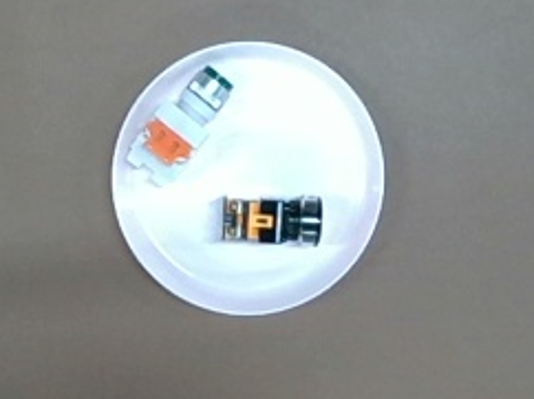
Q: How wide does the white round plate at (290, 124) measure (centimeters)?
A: roughly 18.5 cm
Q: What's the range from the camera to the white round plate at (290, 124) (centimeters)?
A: roughly 58.4 cm
